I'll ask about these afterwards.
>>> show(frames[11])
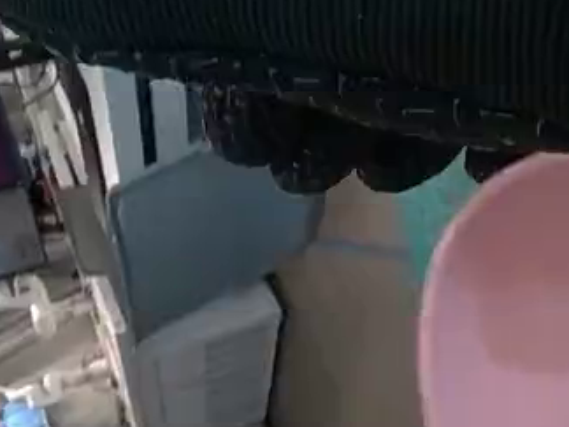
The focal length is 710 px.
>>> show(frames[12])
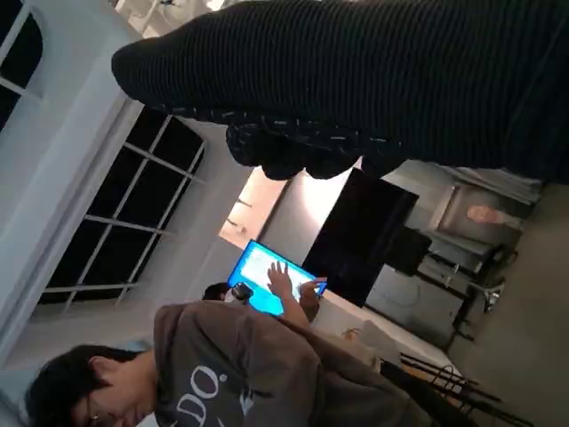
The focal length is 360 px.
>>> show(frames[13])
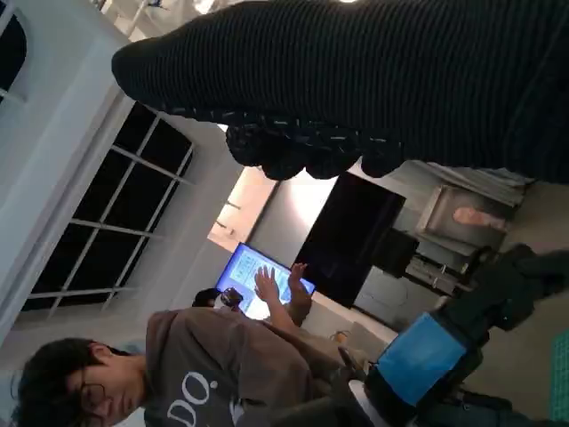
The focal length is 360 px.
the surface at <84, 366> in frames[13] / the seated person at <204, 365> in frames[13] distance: 23.3 cm
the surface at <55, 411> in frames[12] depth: 59.7 cm
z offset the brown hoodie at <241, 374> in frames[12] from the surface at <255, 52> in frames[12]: 54.3 cm
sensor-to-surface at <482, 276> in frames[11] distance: 23.2 cm
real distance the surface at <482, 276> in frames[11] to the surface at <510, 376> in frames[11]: 4.7 cm
